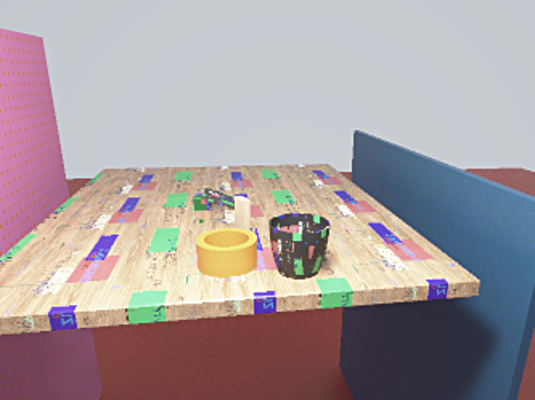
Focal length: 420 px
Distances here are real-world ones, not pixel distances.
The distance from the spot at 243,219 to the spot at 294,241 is 19 cm.
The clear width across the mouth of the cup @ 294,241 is 10 cm.
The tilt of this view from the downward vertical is 74 degrees.
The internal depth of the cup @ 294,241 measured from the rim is 8 cm.
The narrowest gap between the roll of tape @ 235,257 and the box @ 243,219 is 4 cm.
